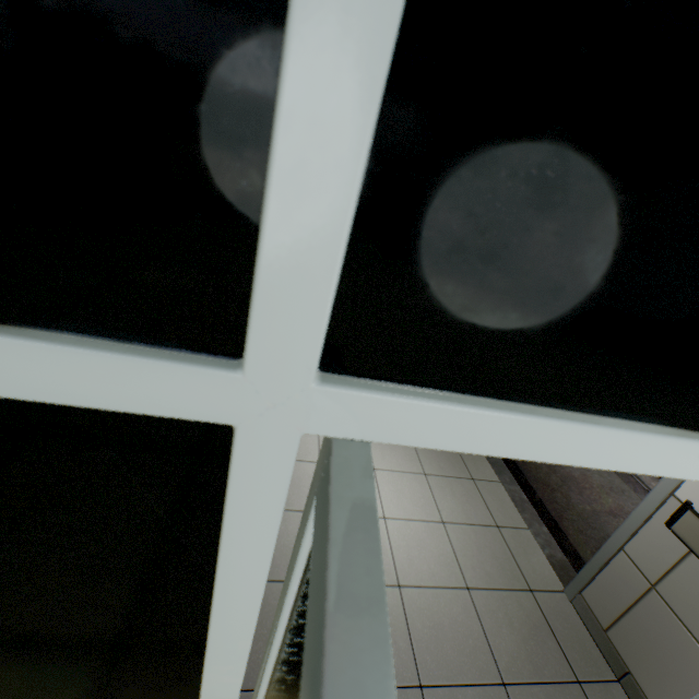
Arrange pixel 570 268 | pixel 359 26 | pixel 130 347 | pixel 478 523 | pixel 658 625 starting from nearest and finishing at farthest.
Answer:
pixel 359 26 < pixel 130 347 < pixel 570 268 < pixel 658 625 < pixel 478 523

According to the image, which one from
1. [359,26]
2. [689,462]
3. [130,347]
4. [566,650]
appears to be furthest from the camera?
[566,650]

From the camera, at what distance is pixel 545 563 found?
272cm

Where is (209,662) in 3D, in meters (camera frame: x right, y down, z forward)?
(-0.25, 0.55, 0.61)

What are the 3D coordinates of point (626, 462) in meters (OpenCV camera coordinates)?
(0.38, 0.15, 0.48)

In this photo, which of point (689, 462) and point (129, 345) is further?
point (689, 462)

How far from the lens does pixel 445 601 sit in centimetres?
227

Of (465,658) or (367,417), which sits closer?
(367,417)

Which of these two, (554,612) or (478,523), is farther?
(478,523)

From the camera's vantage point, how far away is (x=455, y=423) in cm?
41

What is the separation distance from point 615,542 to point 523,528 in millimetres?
820

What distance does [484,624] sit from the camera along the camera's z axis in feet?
7.24

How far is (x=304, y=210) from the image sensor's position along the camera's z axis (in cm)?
29

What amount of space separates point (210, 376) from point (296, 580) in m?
0.38

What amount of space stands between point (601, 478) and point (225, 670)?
14.8ft

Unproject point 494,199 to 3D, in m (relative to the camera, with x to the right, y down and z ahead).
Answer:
(0.13, -0.14, 0.32)

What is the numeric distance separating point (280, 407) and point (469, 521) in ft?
10.0

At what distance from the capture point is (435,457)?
3520 millimetres

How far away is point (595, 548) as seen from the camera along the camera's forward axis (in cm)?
297

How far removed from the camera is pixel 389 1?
231 millimetres

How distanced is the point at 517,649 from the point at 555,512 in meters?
1.46

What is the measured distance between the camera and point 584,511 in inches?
132

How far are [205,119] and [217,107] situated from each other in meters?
0.01
